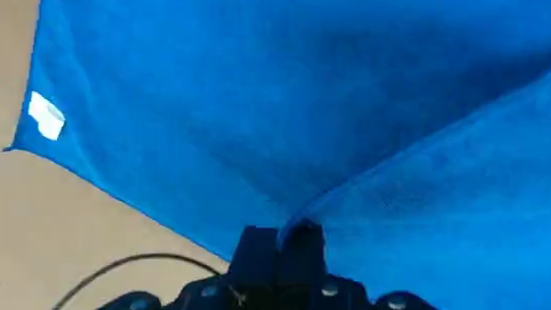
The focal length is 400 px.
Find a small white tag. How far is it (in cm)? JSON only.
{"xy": [50, 118], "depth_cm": 30.3}
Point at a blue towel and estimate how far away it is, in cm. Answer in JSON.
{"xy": [381, 57], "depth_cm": 23.0}
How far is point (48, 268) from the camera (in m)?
0.39
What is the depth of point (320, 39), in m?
0.23
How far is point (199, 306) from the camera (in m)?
0.10
